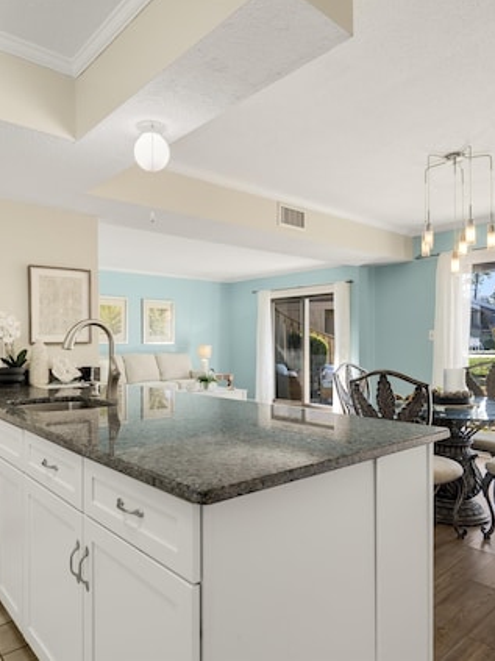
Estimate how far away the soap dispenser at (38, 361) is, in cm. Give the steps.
Endpoints: (39, 341), (38, 387)
Actual size ≈ 28.3 cm
Size in pixels = sqrt((39 - 38)^2 + (387 - 341)^2) = 46 px
Focal length ≈ 460 px
Distance from the camera = focal length * actual size / size in pixels = 460 * 28.3 / 46 = 283.0 cm
